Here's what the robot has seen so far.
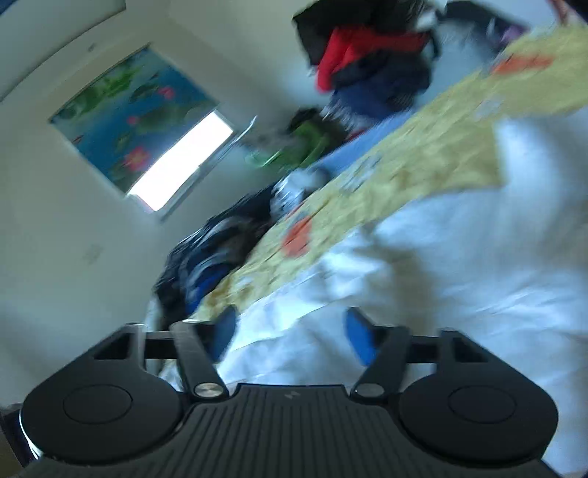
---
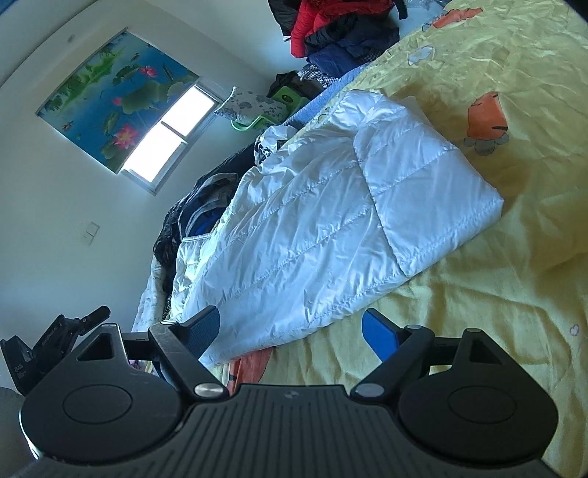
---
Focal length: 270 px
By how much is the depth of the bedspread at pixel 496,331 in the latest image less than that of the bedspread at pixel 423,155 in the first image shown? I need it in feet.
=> 0.9
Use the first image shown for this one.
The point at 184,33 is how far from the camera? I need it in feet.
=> 6.9
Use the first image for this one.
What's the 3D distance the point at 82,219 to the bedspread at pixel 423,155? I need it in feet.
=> 7.4
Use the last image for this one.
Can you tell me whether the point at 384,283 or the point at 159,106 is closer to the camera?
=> point at 384,283
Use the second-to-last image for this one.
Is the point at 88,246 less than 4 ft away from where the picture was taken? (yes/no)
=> No.
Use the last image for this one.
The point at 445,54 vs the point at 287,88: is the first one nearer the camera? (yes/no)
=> Yes.
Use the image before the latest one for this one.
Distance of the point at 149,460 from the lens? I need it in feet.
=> 0.1
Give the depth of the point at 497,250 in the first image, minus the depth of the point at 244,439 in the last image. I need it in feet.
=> 0.4
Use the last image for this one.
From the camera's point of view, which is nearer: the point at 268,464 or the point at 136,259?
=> point at 268,464
